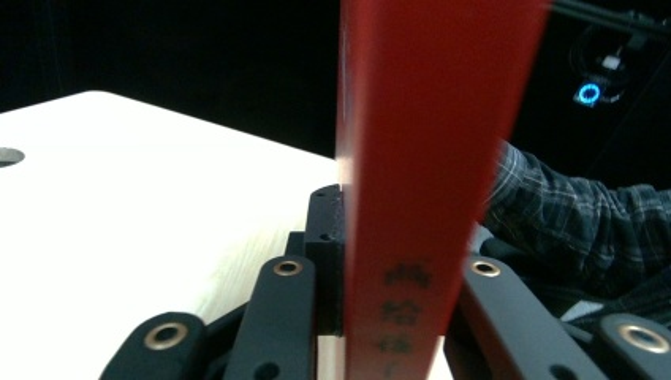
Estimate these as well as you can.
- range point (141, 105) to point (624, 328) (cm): 66
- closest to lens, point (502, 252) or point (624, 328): point (624, 328)
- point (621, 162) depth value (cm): 113
